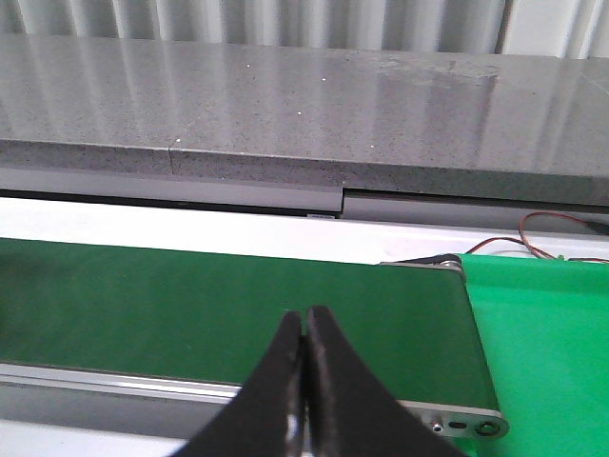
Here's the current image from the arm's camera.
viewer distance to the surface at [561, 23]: 41 inches
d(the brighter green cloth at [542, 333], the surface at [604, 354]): 2 inches
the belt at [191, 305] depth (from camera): 16 inches
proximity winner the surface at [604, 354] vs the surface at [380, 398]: The surface at [380, 398]
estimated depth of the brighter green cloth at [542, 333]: 18 inches
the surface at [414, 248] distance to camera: 23 inches
